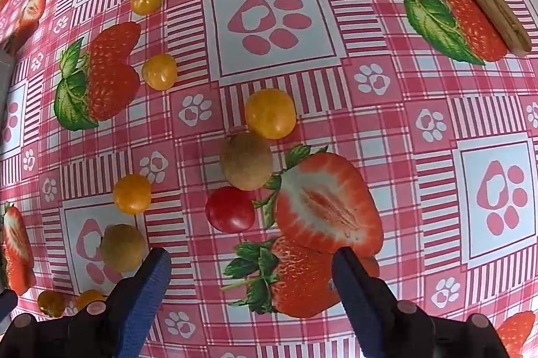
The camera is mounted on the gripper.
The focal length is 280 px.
The red tomato seen at 228,207 measures 0.02 meters across.
The distance from the camera to the yellow tomato seen at 158,69 is 0.14 meters.
From the lens, the round brown fruit seen at 246,156 is about 0.12 meters away.
